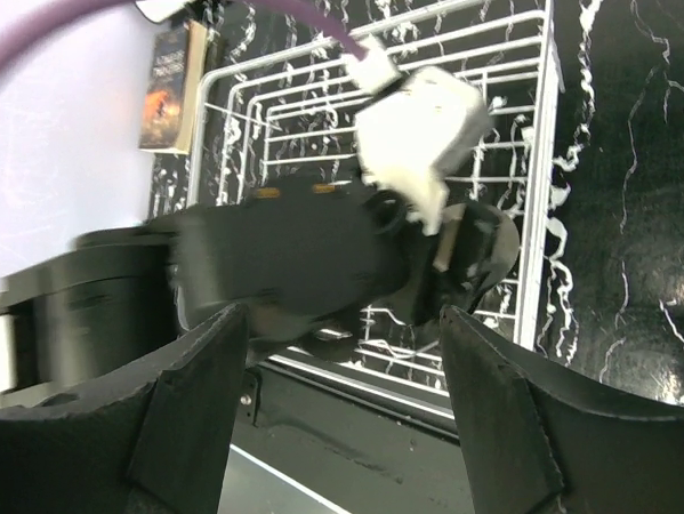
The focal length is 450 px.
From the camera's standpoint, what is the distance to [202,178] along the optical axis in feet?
2.386

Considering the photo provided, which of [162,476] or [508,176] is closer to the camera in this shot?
[162,476]

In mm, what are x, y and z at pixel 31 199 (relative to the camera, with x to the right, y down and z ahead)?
(-507, -94, 726)

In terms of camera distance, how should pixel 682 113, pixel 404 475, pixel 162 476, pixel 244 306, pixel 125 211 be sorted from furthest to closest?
pixel 125 211, pixel 404 475, pixel 682 113, pixel 244 306, pixel 162 476

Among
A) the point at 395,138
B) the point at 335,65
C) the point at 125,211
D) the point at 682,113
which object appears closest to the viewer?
the point at 395,138

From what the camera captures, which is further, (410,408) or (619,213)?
(410,408)

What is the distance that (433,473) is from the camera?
44.2 cm

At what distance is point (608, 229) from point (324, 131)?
13.39 inches

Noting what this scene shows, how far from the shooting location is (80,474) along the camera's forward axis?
2.31 inches

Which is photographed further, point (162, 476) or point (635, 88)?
point (635, 88)

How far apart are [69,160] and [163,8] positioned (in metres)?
0.313

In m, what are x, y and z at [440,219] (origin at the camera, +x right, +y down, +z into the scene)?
(0.051, -0.019, 0.231)

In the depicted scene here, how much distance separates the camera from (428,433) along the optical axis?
0.449m

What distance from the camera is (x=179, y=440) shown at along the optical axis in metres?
0.091

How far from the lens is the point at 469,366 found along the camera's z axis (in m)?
0.110

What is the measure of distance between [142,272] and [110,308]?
0.068ft

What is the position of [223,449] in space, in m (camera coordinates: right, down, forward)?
(-0.032, 0.052, 0.122)

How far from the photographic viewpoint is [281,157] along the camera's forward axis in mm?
611

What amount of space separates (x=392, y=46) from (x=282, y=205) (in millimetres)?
410

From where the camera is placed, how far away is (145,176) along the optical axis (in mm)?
846

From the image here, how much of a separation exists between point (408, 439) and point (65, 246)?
664 mm

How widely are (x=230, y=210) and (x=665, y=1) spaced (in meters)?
0.391

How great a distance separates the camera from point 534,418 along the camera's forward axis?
0.073 metres
